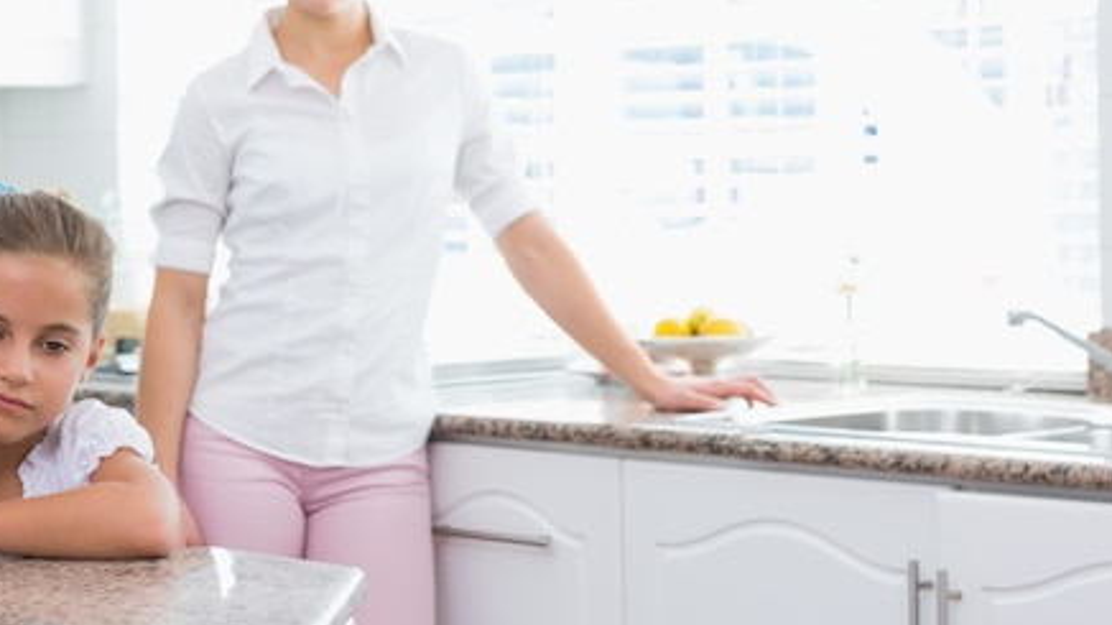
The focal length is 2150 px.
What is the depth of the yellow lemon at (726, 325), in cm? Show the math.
Edge pixels: (697, 329), (749, 329)
Real span ≈ 7.6 cm
Apparent span = 749 − 697 = 52 px
Depth = focal length × real span ÷ apparent span = 2150 × 7.6 ÷ 52 = 314.2 cm
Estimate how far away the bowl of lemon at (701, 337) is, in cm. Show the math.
Edge pixels: (640, 340), (763, 340)
Real span ≈ 18.0 cm
Apparent span = 763 − 640 = 123 px
Depth = focal length × real span ÷ apparent span = 2150 × 18.0 ÷ 123 = 314.6 cm
